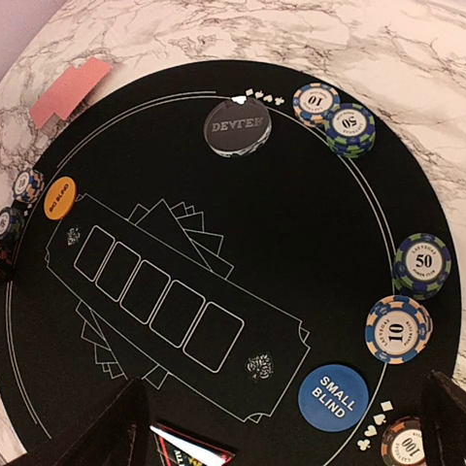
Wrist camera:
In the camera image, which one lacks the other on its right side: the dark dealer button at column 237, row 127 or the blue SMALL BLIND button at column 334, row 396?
The blue SMALL BLIND button.

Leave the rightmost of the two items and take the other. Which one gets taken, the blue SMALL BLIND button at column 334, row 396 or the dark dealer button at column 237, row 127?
The dark dealer button.

